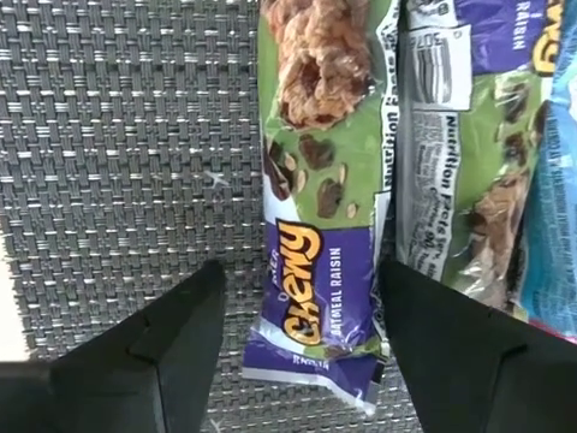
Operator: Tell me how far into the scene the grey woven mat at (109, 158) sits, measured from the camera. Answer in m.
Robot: ~0.098 m.
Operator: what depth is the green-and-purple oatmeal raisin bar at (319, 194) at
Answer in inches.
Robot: ~3.4 in.
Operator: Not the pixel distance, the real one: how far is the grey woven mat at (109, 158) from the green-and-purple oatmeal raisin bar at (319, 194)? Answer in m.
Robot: ~0.055 m.
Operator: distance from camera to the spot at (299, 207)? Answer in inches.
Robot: ~3.4 in.
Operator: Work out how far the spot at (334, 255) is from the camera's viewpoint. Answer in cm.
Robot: ~9.0 cm.
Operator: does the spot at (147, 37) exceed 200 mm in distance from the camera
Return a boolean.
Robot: False
